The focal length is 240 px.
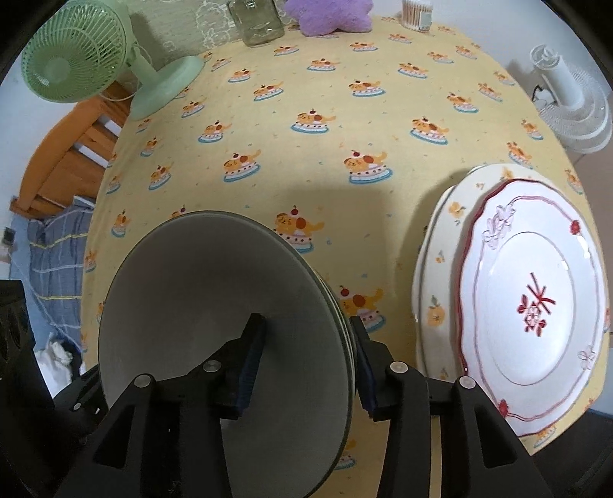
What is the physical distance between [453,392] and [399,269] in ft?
0.349

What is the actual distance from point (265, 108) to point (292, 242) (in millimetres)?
164

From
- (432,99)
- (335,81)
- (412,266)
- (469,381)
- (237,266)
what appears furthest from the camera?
(335,81)

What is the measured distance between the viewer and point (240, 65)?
0.842 ft

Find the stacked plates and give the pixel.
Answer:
(533, 307)

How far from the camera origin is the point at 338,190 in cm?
18.1

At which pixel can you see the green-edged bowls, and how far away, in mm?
[215,307], 124 mm

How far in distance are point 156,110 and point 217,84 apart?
12.5cm

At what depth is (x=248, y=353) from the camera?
3.30 inches

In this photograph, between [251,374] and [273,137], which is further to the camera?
[273,137]

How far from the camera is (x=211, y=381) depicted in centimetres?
6.6

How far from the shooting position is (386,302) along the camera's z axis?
15.6cm

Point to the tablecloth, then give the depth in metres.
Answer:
(307, 172), 0.190 metres

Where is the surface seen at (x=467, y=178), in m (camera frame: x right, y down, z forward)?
(0.108, -0.055, 0.122)

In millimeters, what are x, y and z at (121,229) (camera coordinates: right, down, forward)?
(-227, -41, 226)

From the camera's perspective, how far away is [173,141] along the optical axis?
24.0 cm

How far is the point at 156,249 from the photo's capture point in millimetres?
97

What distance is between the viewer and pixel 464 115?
17.4cm

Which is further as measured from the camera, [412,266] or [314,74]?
[314,74]

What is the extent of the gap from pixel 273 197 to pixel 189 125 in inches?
7.15
